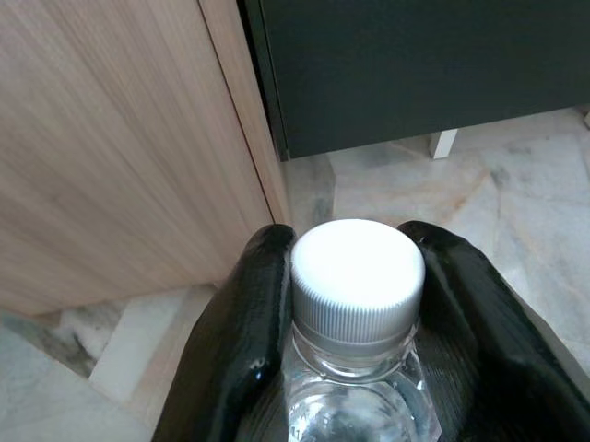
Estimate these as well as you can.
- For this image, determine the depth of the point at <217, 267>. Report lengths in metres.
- about 0.67 metres
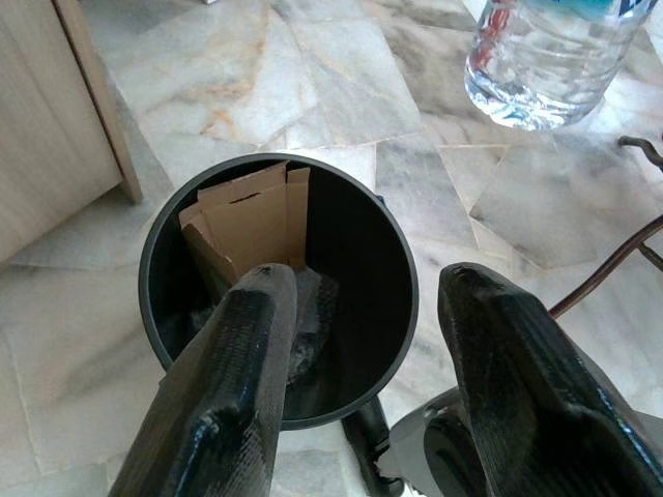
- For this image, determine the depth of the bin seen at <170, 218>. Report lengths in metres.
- about 0.42 metres
